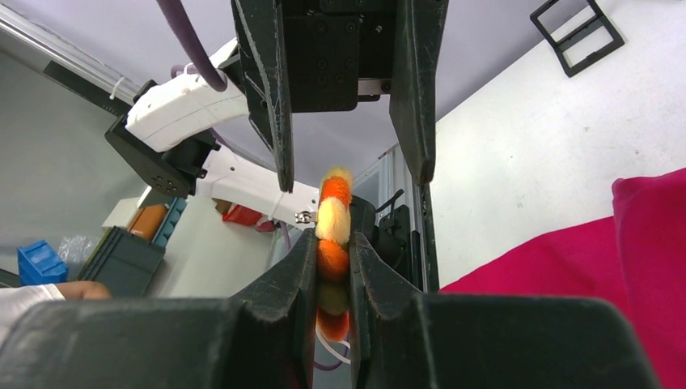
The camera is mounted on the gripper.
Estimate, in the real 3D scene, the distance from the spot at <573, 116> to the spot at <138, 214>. 102.8 in.
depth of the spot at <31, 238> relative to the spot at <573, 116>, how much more 63.3 in.
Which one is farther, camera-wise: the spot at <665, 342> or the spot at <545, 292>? The spot at <545, 292>.
